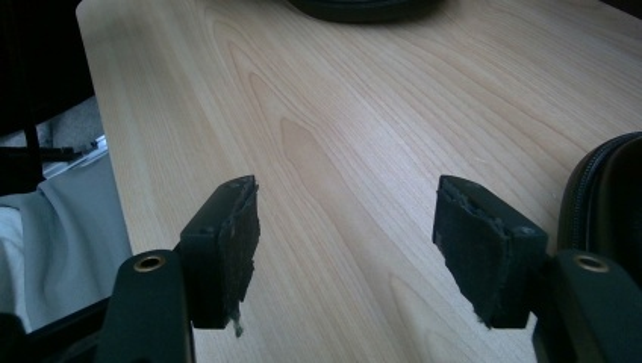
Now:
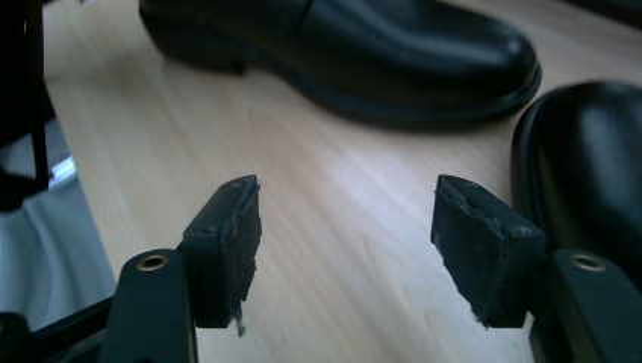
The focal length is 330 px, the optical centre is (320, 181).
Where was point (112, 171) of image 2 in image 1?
[145, 169]
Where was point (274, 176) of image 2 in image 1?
[302, 192]
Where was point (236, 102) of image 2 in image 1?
[270, 108]
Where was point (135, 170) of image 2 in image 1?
[166, 170]
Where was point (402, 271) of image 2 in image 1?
[425, 313]
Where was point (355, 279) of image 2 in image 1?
[374, 314]
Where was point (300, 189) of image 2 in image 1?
[327, 210]
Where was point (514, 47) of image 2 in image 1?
moved
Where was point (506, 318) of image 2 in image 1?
on the gripper
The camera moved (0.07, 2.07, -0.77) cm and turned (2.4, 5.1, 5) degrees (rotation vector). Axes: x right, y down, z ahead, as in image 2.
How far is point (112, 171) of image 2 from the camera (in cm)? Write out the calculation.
In image 1: (145, 169)
Lens distortion: small
With the camera's turn undone = (145, 169) rotated by (-2.4, -5.1, -5) degrees = (106, 200)
Parallax in y = 200 - 171 = 29 px
Pixels from centre = 200 - 181 = 19 px
Depth = (focal length · move down - pixels from centre · move ahead) / parallax = (330 · 2.07 - 19 · (-0.77)) / 29 = (683.1 - (-14.63)) / 29 = 697.73 / 29 = 24.1 cm
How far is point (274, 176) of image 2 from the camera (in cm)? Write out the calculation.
In image 1: (302, 192)
Lens distortion: small
With the camera's turn undone = (302, 192) rotated by (-2.4, -5.1, -5) degrees = (274, 209)
Parallax in y = 209 - 176 = 33 px
Pixels from centre = 209 - 181 = 28 px
Depth = (focal length · move down - pixels from centre · move ahead) / parallax = (330 · 2.07 - 28 · (-0.77)) / 33 = (683.1 - (-21.56)) / 33 = 704.66 / 33 = 21.4 cm
